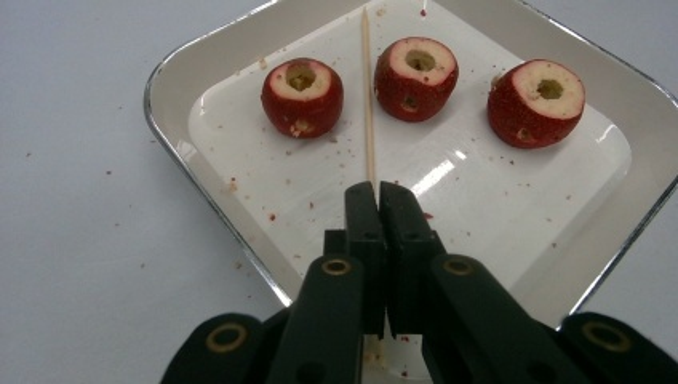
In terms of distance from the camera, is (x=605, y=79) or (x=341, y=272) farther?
(x=605, y=79)

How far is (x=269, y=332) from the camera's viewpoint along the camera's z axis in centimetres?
5.9

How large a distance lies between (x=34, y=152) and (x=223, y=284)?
9.1 centimetres

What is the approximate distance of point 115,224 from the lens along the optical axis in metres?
0.116

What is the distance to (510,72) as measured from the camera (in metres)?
0.123

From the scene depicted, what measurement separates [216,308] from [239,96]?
0.081 meters

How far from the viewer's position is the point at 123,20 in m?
0.163

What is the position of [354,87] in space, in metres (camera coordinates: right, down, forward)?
(0.006, -0.043, 0.143)

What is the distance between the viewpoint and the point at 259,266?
0.092 m

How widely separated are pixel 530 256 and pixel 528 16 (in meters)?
0.103

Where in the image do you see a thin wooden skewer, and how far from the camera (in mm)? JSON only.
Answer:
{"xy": [368, 96], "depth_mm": 141}

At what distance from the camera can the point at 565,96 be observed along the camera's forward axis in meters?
0.118

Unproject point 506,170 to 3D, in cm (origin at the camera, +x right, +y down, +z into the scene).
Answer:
(6.1, -0.8, 12.7)

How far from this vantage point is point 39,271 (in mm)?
108

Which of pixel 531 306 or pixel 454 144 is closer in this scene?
pixel 531 306

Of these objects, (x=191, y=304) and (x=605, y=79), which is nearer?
(x=191, y=304)

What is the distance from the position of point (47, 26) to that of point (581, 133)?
23.8 cm

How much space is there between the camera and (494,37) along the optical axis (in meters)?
0.158
